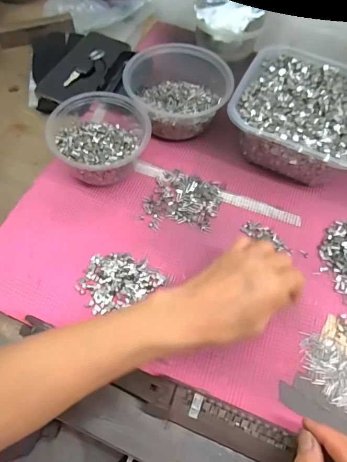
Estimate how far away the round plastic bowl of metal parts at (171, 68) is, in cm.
47.4
